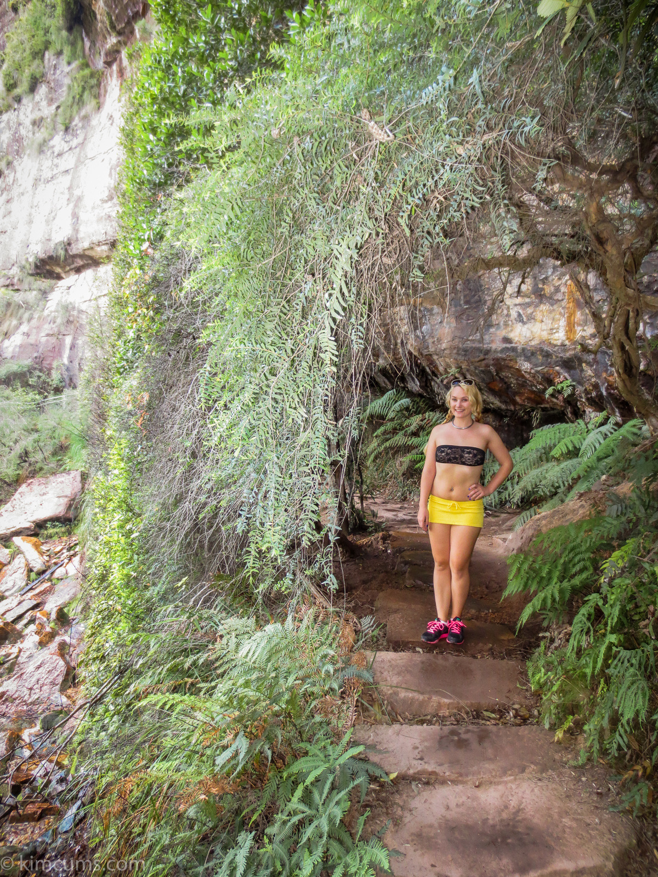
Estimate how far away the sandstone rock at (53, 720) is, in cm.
481.6
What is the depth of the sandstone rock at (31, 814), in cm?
344.7
